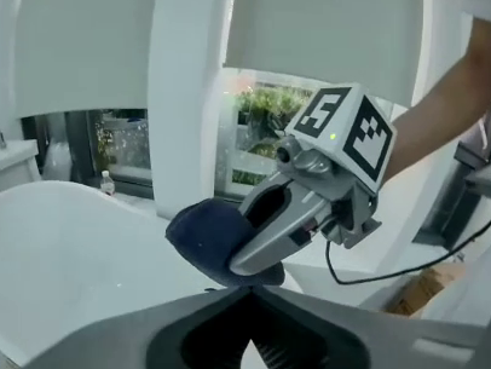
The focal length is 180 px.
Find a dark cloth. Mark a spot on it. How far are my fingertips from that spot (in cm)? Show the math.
Where the fingertips would meet: pixel (265, 283), depth: about 11.0 cm
Dark cloth: pixel (211, 230), depth: about 14.7 cm
Forward = object depth - fingertip depth = 14.7 - 11.0 = 3.7 cm
Right of the fingertips: about -4.3 cm
Down from the fingertips: about -2.7 cm
Total distance = sqrt(forward^2 + right^2 + down^2) = sqrt(3.7^2 + (-4.3)^2 + (-2.7)^2) = 6.3 cm
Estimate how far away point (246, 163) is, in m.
1.056
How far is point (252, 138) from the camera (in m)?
0.981
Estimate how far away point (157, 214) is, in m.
0.771
